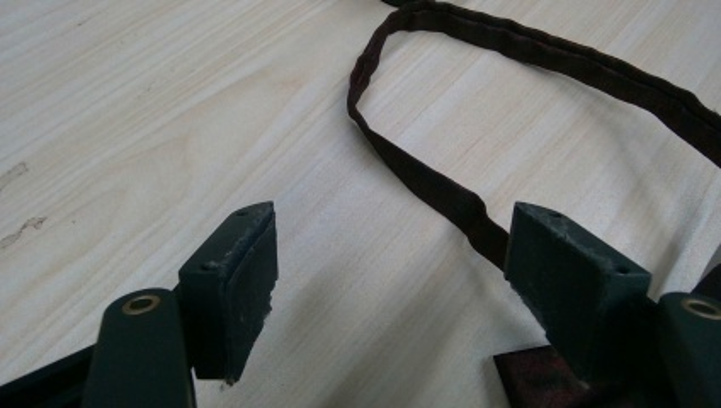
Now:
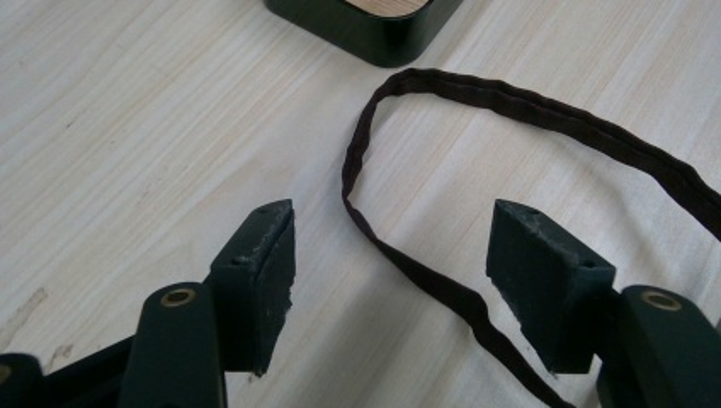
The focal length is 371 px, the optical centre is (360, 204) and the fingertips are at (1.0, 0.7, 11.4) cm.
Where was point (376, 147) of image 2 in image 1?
[385, 70]
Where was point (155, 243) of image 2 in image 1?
[150, 133]
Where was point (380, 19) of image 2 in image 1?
out of view
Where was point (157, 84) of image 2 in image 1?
[175, 0]
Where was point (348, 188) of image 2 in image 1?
[354, 99]
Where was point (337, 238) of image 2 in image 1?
[339, 144]
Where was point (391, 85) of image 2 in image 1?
[406, 16]
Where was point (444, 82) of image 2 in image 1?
[456, 18]
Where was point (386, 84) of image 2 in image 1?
[400, 12]
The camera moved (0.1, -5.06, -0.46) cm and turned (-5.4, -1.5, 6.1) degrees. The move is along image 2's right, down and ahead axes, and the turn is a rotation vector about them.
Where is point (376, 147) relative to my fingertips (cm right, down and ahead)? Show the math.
In image 1: (385, 70)
Lens distortion: small
Corrected for the turn = (385, 70) rotated by (5.4, 1.5, -6.1) degrees = (379, 26)
Parallax in y = 26 - 147 = -121 px
Pixels from centre = 26 - 204 = -178 px
Depth = (focal length × move down - pixels from centre × move ahead) / parallax = (371 × (-5.06) - (-178) × (-0.46)) / (-121) = (-1877.26 - 81.88) / (-121) = -1959.14 / (-121) = 16.2 cm
Right of the camera = (x - centre x) × depth / focal length = (376 - 360) × 16.2 / 371 = 0.7 cm
Down from the camera = (y - centre y) × depth / focal length = (147 - 204) × 16.2 / 371 = -2.5 cm
From the fingertips = (right, down, depth) - fingertips = (0.7, -2.5, 16.2) - (1.0, 0.7, 11.4) = (-0.3, -3.2, 4.8) cm
Between the fingers? no
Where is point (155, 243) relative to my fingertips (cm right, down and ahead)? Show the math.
In image 1: (150, 133)
Lens distortion: small
Corrected for the turn = (150, 133) rotated by (5.4, 1.5, -6.1) degrees = (150, 120)
Parallax in y = 120 - 243 = -123 px
Pixels from centre = 120 - 204 = -84 px
Depth = (focal length × move down - pixels from centre × move ahead) / parallax = (371 × (-5.06) - (-84) × (-0.46)) / (-123) = (-1877.26 - 38.64) / (-123) = -1915.9 / (-123) = 15.6 cm
Right of the camera = (x - centre x) × depth / focal length = (155 - 360) × 15.6 / 371 = -8.6 cm
Down from the camera = (y - centre y) × depth / focal length = (243 - 204) × 15.6 / 371 = 1.6 cm
From the fingertips = (right, down, depth) - fingertips = (-8.6, 1.6, 15.6) - (1.0, 0.7, 11.4) = (-9.6, 0.9, 4.2) cm
Between the fingers? no
